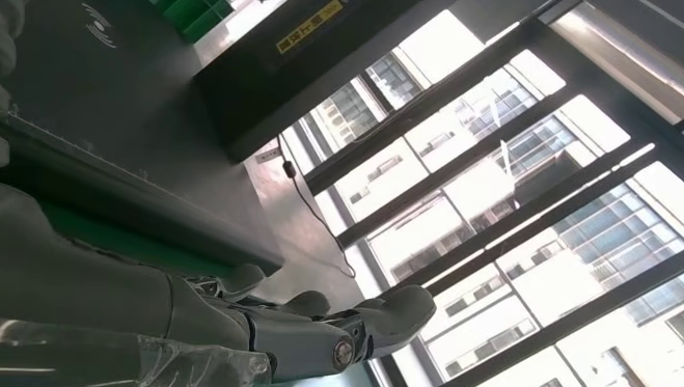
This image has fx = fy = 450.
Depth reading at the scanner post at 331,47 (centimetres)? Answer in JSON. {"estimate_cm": 52.1}
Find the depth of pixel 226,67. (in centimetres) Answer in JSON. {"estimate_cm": 57.5}
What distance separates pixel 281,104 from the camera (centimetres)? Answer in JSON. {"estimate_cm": 52.3}
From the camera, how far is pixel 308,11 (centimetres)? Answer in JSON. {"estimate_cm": 55.0}
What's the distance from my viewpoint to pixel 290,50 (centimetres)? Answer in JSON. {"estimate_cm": 54.4}
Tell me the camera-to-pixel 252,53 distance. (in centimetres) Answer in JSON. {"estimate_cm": 56.6}
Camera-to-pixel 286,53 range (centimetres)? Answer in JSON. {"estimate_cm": 54.4}
